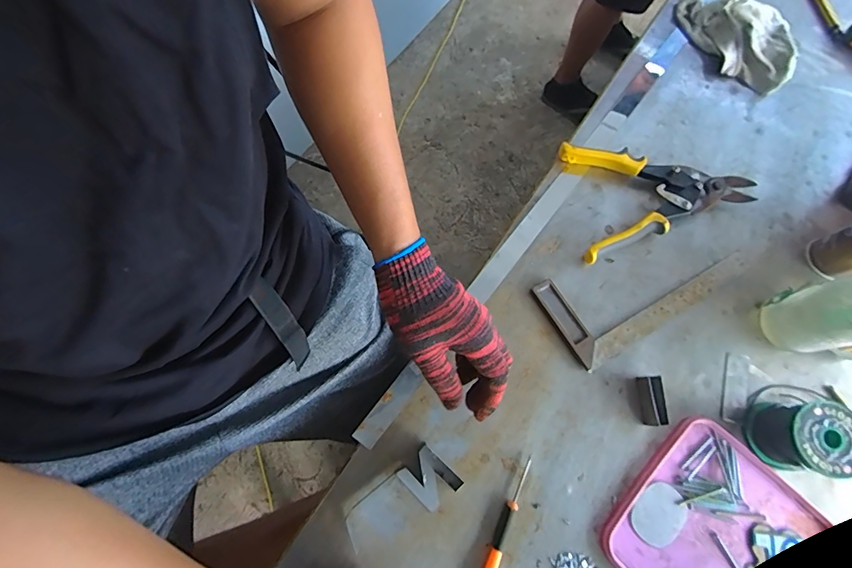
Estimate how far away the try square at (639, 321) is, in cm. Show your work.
Opposite edges: (579, 361), (744, 253)
Physical span ≈ 23.6 cm
Span in pixels = √((744 - 579)² + (361 - 253)²) = 197 px
Focal length ≈ 430 px
Distance from the camera = focal length × physical span / span in pixels = 430 × 23.6 / 197 = 51.5 cm
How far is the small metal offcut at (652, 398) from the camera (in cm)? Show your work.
Opposite edges: (647, 376), (656, 426)
Physical span ≈ 5.5 cm
Span in pixels = √((656 - 647)² + (426 - 376)²) = 51 px
Distance from the camera = focal length × physical span / span in pixels = 430 × 5.5 / 51 = 46.4 cm
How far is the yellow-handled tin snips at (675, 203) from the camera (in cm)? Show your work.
Opposite edges: (559, 149), (756, 199)
Physical span ≈ 25.4 cm
Span in pixels = √((756 - 559)² + (199 - 149)²) = 203 px
Distance from the camera = focal length × physical span / span in pixels = 430 × 25.4 / 203 = 53.8 cm
